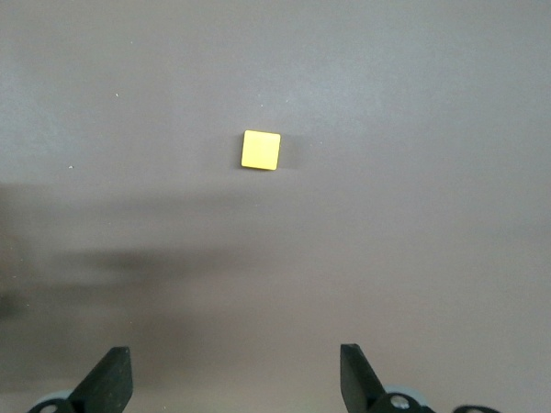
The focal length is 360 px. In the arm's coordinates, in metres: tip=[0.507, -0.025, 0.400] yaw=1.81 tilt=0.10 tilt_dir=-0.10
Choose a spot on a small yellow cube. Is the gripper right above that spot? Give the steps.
Small yellow cube: at (260, 144)
Spot straight below the gripper: (258, 204)
Offset right in the image ≈ 0.004 m
Offset up in the image ≈ 0.094 m
Image right, in the arm's axes = (cos(yaw), sin(yaw)) = (cos(1.81), sin(1.81)) = (-0.237, 0.972)
Image up, in the arm's axes = (-sin(yaw), cos(yaw)) = (-0.972, -0.237)
Move = offset right × image right + offset up × image up = 0.004 × (-0.237, 0.972) + 0.094 × (-0.972, -0.237) = (-0.092, -0.018) m
Target = tip + move = (0.507, -0.025) + (-0.092, -0.018) = (0.415, -0.043) m
Distance to move = √((-0.092)² + (-0.018)²) = 0.094 m
Lined up (within 0.02 m)? 0.094 ≥ 0.02, so no
